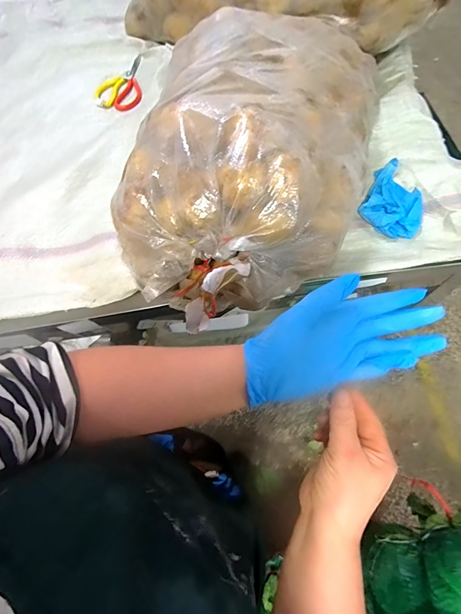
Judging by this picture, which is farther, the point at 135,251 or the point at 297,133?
the point at 135,251

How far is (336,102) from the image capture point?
46.9 cm

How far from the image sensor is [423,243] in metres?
0.564

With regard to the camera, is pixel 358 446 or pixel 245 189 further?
pixel 245 189

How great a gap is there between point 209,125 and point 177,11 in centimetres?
60.2

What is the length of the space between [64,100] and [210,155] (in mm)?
653

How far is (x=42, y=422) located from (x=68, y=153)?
2.114 feet

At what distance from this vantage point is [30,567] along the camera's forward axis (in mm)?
159

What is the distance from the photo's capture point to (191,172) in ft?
1.190

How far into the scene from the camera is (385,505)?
49.64 inches

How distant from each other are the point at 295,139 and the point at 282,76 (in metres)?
0.127

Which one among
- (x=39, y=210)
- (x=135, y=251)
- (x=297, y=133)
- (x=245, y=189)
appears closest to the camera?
(x=245, y=189)

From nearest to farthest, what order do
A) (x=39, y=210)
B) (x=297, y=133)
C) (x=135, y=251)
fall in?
1. (x=297, y=133)
2. (x=135, y=251)
3. (x=39, y=210)

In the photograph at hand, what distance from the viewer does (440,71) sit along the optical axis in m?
2.116

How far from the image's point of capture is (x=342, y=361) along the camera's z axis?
0.997 feet

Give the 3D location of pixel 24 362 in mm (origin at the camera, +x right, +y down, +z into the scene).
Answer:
(-178, 48, 278)

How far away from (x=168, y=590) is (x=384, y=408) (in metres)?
1.330

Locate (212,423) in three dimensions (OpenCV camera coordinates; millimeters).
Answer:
(-72, 468, 1290)

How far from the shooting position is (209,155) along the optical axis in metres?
0.365

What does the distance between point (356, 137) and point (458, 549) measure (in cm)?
80.5

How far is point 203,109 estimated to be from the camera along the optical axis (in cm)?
37.9

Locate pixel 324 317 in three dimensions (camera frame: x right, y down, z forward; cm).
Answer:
(8.1, 0.9, 27.7)

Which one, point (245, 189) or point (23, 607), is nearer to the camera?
point (23, 607)
